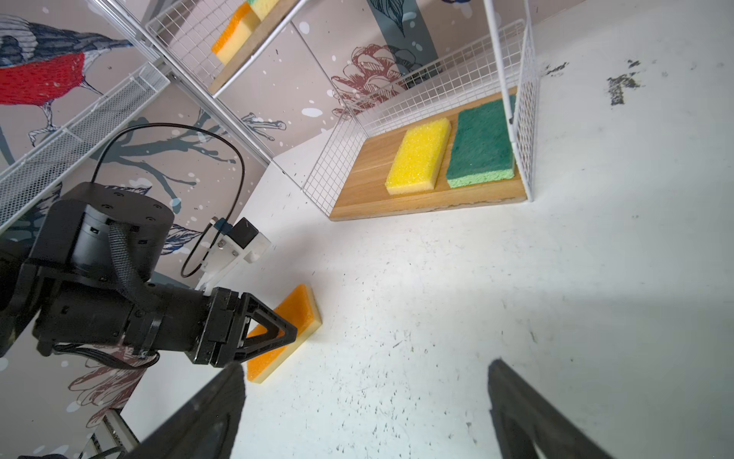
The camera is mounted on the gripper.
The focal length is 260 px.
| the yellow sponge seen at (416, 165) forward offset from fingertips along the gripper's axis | 28.3 centimetres. |
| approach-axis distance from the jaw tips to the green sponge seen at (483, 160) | 22.1 centimetres. |
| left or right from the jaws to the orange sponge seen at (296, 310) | Left. |
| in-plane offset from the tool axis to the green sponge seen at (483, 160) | 13.2 centimetres right and 2.0 centimetres up. |
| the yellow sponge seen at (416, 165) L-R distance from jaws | 7.3 centimetres right. |
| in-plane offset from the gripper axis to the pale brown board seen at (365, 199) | 0.4 centimetres right and 6.2 centimetres down. |
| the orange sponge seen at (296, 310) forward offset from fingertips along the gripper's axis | 20.6 centimetres. |
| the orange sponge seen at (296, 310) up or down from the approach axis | Down. |
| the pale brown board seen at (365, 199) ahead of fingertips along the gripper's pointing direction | 31.9 centimetres. |
